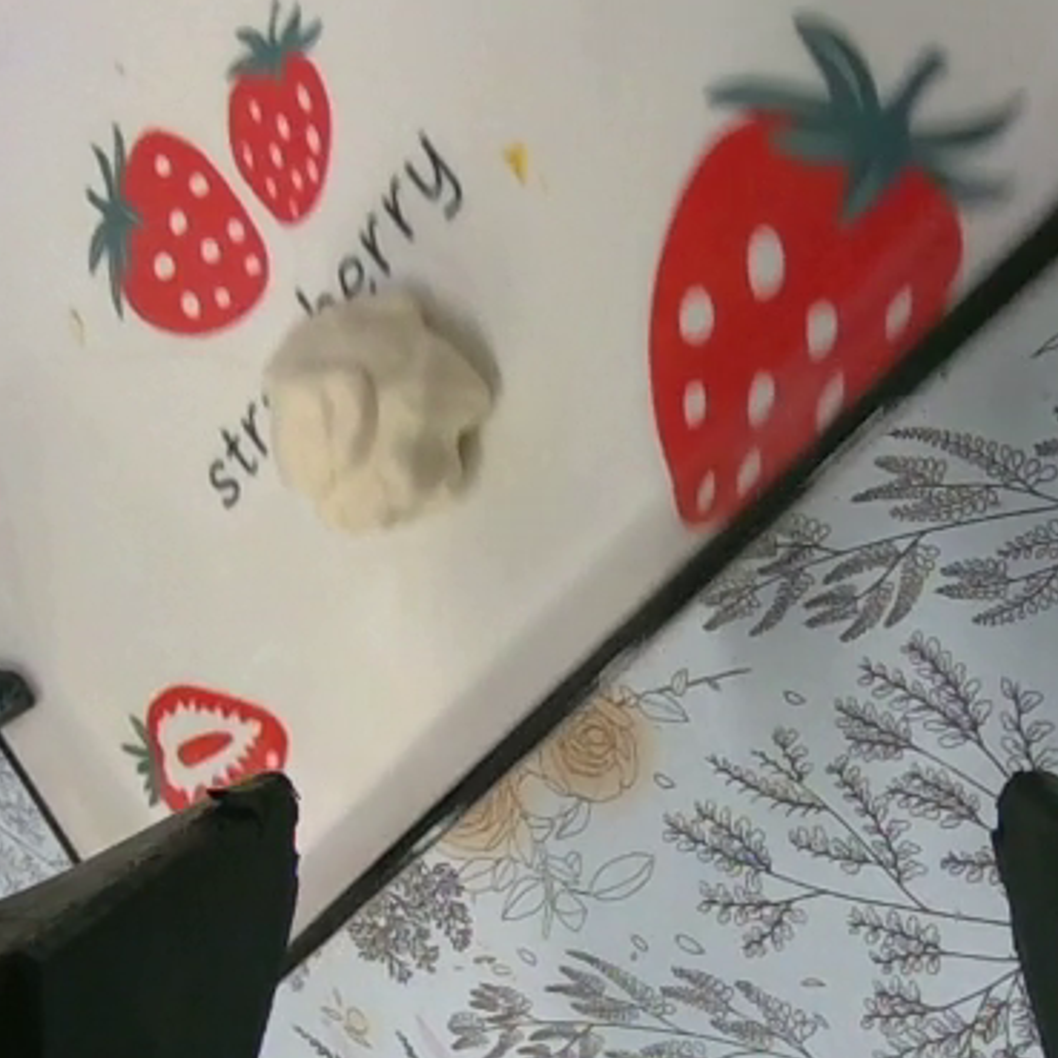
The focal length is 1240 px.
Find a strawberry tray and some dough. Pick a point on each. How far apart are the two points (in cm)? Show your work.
Strawberry tray: at (721, 159), depth ≈ 21.7 cm
Dough: at (377, 394), depth ≈ 25.1 cm
Difference in the image plane ≈ 7.6 cm
Depth difference = 25.1 - 21.7 = 3.4 cm
Distance = sqrt(difference in the image plane^2 + depth difference^2) = sqrt(7.6^2 + 3.4^2) = 8.3 cm
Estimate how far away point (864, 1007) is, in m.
0.25
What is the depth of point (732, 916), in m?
0.26
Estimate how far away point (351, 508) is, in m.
0.27
